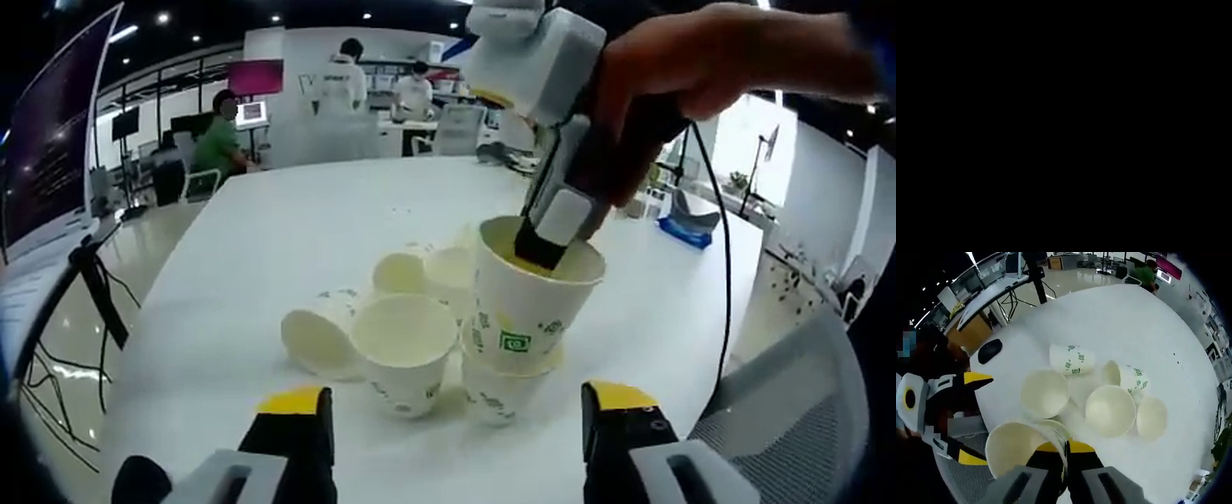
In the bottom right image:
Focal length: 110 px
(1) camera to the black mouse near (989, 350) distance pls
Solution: 271 millimeters.
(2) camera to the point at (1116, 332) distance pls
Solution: 273 millimeters.
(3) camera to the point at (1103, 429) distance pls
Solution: 132 millimeters.
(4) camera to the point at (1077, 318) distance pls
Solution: 301 millimeters.
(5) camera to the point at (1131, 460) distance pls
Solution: 171 millimeters.
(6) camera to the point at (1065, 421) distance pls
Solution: 213 millimeters.
